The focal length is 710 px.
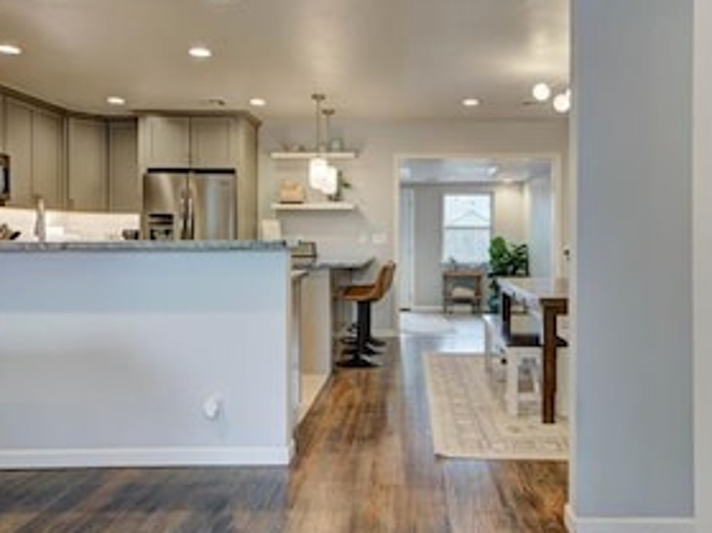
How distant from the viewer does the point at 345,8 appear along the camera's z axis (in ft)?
12.6

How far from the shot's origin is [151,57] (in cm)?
489

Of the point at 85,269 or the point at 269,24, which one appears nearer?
the point at 85,269

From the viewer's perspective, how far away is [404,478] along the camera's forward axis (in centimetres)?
325

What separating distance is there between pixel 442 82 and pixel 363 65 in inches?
31.4

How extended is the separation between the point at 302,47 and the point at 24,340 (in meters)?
2.42

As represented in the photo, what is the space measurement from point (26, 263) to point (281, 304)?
123 cm

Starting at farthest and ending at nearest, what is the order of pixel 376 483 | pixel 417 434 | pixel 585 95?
pixel 417 434 → pixel 376 483 → pixel 585 95

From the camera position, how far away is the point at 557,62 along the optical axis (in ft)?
15.9

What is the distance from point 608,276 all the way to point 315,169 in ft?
14.1

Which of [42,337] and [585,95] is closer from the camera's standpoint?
[585,95]

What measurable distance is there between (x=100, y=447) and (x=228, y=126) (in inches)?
159

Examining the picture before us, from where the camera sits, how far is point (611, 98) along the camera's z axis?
2523 mm

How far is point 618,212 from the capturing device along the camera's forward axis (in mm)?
2531

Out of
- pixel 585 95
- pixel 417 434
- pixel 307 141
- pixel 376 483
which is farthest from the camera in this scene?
pixel 307 141

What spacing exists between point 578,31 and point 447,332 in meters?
6.33

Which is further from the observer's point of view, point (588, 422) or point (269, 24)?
point (269, 24)

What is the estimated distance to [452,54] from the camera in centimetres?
471

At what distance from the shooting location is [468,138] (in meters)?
7.21

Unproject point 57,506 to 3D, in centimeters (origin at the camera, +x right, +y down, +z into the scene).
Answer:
(-122, 99, 303)

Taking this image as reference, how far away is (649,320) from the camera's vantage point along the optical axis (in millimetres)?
2542

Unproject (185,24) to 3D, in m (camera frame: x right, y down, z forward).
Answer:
(-0.97, -1.40, 4.13)

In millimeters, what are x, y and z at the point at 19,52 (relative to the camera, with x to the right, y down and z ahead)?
(-2202, -1415, 4792)
